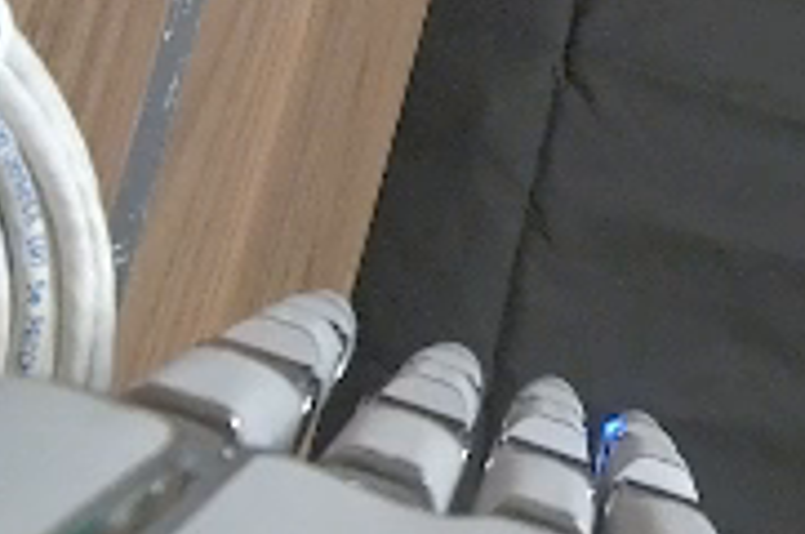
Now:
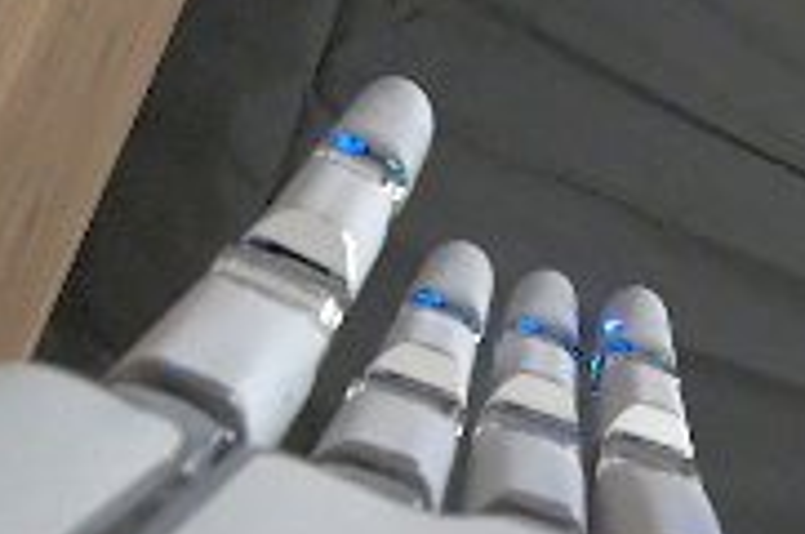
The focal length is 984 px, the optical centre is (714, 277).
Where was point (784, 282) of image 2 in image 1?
out of view
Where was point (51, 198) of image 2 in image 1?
[322, 248]
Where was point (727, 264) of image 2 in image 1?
out of view
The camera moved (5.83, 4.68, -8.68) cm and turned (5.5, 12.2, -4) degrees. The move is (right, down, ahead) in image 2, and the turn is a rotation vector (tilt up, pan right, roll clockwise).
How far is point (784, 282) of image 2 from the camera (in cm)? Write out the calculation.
Same point in image 1: out of view, so can't triangulate
Depth ≈ 85.2 cm
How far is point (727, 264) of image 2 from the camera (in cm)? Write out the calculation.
Same point in image 1: out of view, so can't triangulate
Depth ≈ 82.8 cm
